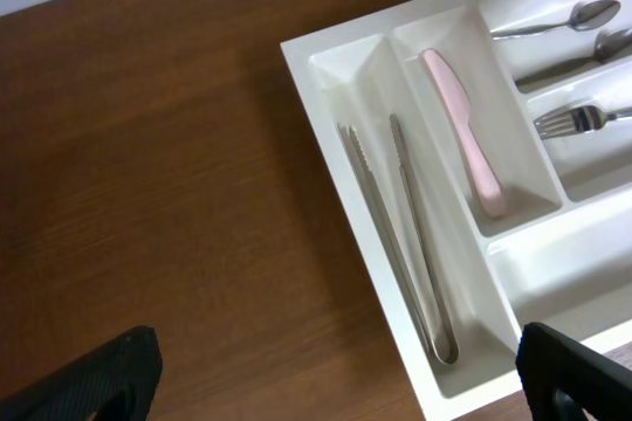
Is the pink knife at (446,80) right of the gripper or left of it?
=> The pink knife at (446,80)? right.
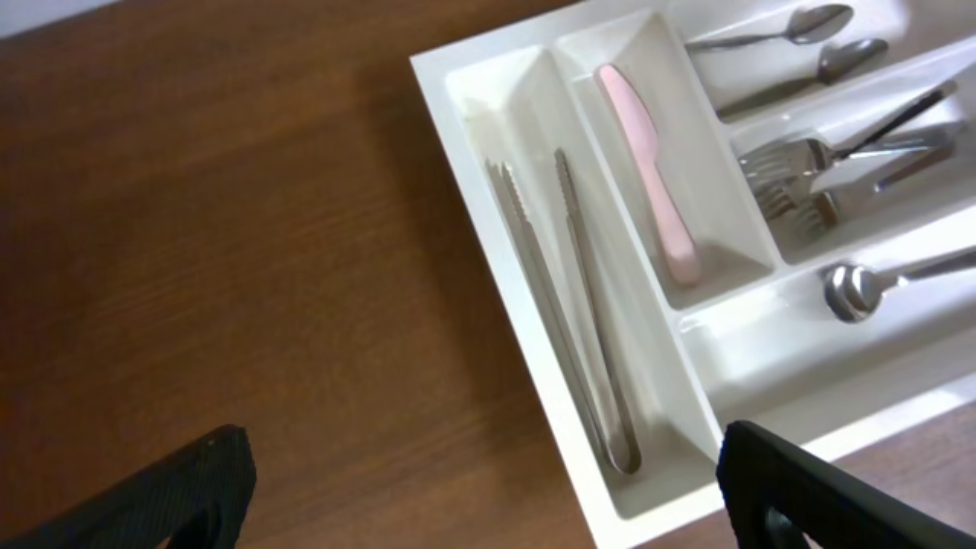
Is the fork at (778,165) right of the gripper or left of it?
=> The fork at (778,165)? right.
